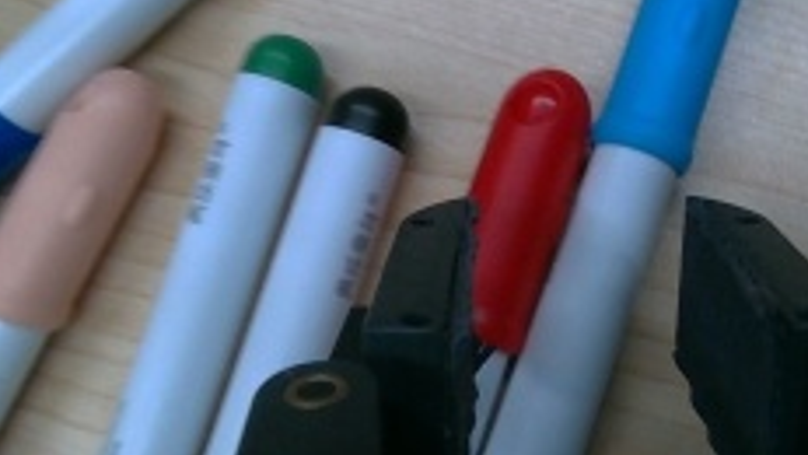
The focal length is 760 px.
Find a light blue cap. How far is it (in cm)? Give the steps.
Pixel: (687, 12)
Endpoints: (639, 17), (721, 47)
Span in pixels = √((721 - 639)² + (47 - 17)²) = 87 px
Actual span ≈ 1.5 cm
Depth = focal length · actual span / span in pixels = 760 · 1.5 / 87 = 13.1 cm
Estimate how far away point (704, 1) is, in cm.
12.7
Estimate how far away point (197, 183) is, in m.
0.130
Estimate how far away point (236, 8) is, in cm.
14.8
